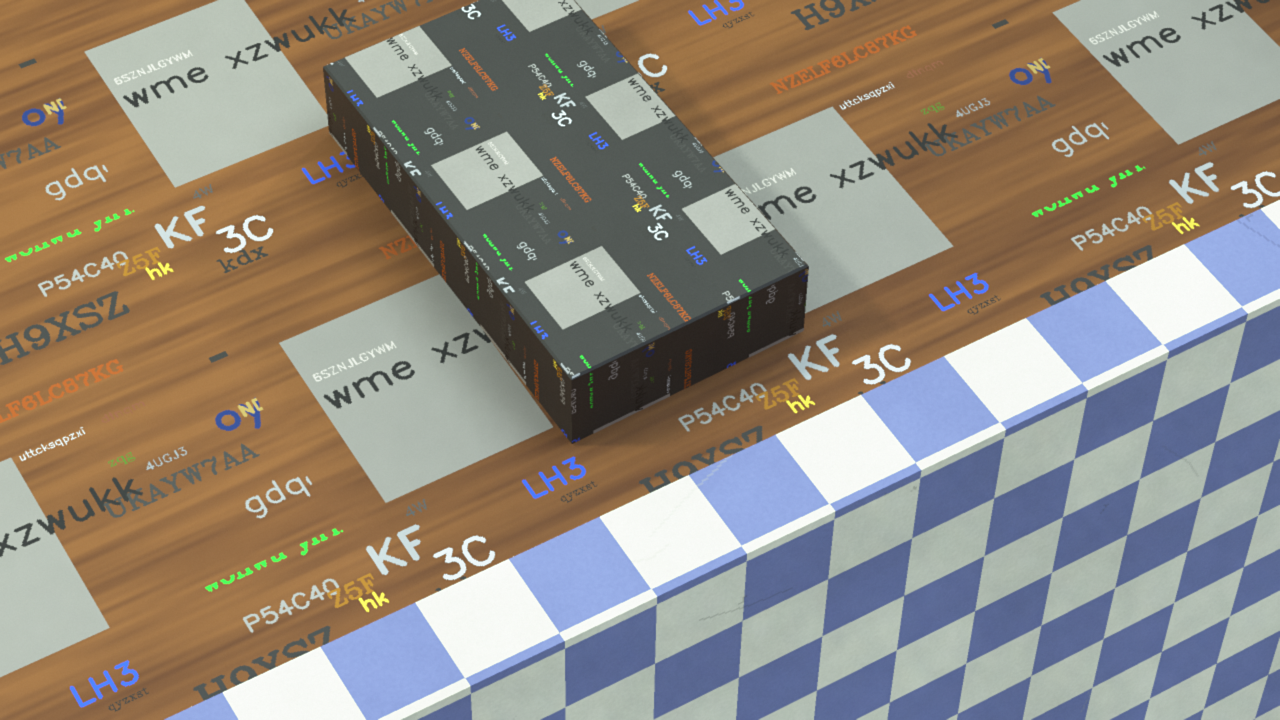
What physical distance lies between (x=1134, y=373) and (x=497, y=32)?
0.58 metres

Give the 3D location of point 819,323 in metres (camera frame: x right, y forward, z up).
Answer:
(0.063, 1.080, 0.013)

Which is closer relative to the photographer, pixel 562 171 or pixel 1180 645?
pixel 1180 645

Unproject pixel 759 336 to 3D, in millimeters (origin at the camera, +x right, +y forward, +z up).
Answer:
(41, 1063, 8)

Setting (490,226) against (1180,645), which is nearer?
(1180,645)

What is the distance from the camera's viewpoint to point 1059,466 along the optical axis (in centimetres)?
58.4

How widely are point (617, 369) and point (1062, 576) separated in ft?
1.39

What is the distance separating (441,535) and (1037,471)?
46.2 cm

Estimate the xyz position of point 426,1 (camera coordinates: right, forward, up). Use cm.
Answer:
(-8.2, 117.9, 13.7)

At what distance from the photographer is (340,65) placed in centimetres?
110.7

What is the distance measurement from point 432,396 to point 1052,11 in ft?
0.98

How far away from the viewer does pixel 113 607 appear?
1.00m

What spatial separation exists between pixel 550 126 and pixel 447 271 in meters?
0.06

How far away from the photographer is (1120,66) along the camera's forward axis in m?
1.16

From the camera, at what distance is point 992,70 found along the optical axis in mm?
1160

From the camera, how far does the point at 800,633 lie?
1.889 ft

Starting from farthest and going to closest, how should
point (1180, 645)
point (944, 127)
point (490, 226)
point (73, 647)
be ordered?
point (944, 127) → point (490, 226) → point (73, 647) → point (1180, 645)

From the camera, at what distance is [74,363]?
1.06 meters

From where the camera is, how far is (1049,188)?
1122mm

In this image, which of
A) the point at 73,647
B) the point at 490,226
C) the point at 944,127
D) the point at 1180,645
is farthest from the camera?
the point at 944,127

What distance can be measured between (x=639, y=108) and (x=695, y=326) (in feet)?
0.33

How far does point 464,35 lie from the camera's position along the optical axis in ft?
3.67

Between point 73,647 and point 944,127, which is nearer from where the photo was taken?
point 73,647
